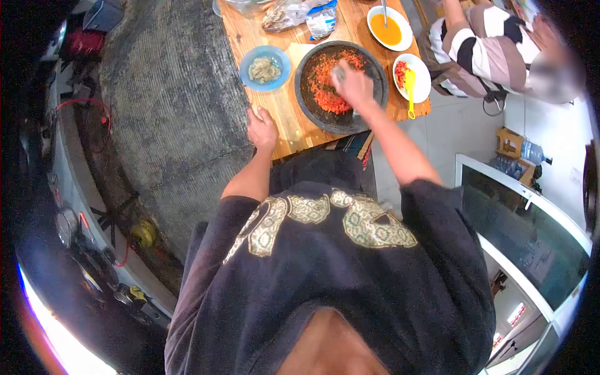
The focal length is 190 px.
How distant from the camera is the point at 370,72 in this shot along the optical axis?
1.463 feet

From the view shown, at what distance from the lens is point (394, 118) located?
0.541 m

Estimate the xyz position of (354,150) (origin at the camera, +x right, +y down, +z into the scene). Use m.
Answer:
(0.161, -0.120, 0.592)

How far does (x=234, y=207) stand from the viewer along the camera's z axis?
0.263 meters

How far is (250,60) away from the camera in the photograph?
1.342ft

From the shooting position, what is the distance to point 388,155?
0.322 meters

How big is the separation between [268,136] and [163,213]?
138.6 centimetres

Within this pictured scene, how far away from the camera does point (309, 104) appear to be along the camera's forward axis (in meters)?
0.453

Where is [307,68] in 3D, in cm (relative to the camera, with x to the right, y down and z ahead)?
(0.8, -29.9, 41.4)

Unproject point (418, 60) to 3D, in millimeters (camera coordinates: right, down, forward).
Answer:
(359, -405, 424)

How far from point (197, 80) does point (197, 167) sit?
0.618m

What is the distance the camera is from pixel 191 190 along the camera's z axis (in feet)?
4.179

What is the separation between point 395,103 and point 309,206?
19.94 inches

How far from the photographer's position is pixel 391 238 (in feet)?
0.575

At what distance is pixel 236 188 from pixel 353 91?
32.0 centimetres

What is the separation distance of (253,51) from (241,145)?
87.4 cm

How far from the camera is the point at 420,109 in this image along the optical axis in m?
0.537
